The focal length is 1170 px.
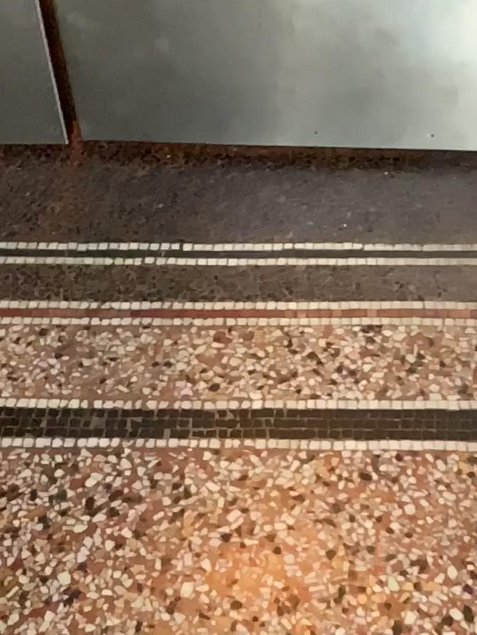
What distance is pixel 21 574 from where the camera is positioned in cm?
150

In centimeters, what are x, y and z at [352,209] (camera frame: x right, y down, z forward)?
(19, -18, 194)

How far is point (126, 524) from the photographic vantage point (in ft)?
5.05

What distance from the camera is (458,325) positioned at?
5.71 ft

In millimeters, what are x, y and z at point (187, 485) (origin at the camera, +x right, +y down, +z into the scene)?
(-68, 225, 1574)

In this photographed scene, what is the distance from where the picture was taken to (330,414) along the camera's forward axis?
1.64 meters

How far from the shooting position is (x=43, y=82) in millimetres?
1983

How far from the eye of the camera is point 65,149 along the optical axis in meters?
2.06

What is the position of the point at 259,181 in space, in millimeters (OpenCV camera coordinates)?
(36, -231, 2003)

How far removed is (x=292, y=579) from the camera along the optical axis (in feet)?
4.80

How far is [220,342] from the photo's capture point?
1.75 meters

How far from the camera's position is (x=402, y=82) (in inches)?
75.1
